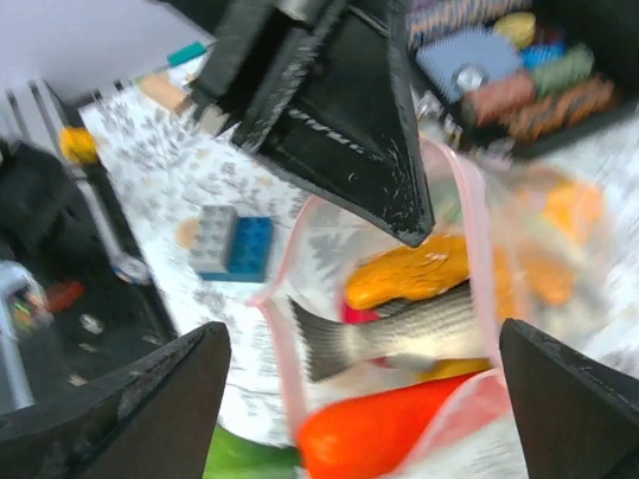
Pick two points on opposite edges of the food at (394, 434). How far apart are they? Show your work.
Actual size ≈ 3.6 cm
Edge pixels: (378, 393), (404, 460)
Size in the image = √((404 − 378)² + (460 − 393)²) = 72 px
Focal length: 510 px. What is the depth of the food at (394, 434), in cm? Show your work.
Distance from the camera = focal length × actual size ÷ size in the image = 510 × 3.6 ÷ 72 = 25.5 cm
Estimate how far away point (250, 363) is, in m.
0.45
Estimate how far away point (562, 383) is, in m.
0.10
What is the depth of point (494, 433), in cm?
40.4
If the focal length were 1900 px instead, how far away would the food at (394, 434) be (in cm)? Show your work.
Distance from the camera = focal length × actual size ÷ size in the image = 1900 × 3.6 ÷ 72 = 95.0 cm
